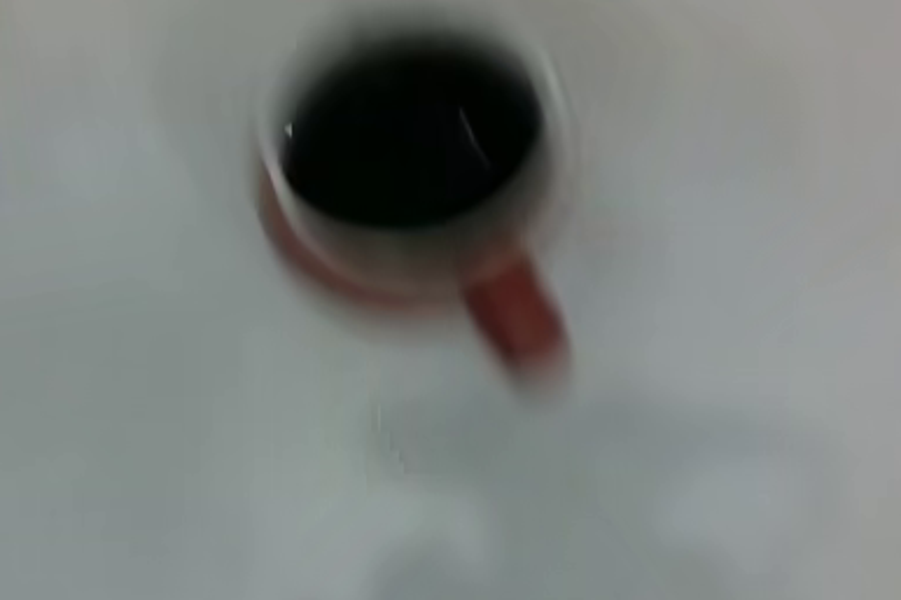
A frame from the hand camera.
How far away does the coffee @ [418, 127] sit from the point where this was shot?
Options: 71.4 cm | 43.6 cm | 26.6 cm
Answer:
43.6 cm
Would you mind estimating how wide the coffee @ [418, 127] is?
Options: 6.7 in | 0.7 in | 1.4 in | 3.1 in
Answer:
3.1 in
